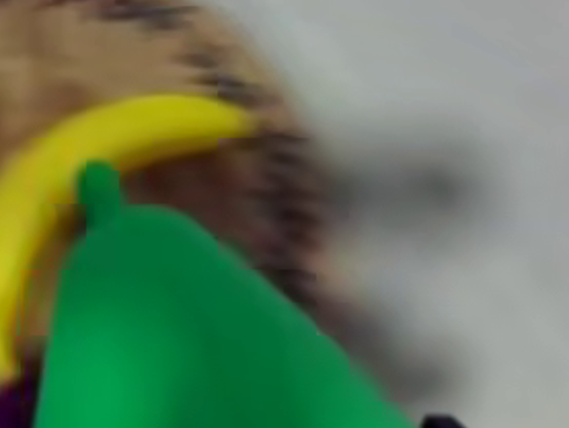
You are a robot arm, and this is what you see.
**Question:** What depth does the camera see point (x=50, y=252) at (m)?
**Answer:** It's 0.321 metres away.

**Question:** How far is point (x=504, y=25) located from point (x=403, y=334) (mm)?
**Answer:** I'd say 158 millimetres.

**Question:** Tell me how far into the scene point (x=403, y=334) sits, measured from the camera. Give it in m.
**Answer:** Approximately 0.338 metres.

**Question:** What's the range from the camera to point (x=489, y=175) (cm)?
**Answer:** The depth is 35.6 centimetres.

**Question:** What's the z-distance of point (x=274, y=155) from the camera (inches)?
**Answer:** Point (x=274, y=155) sits about 13.4 inches away.

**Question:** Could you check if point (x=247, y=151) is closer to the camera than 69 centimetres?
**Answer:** yep

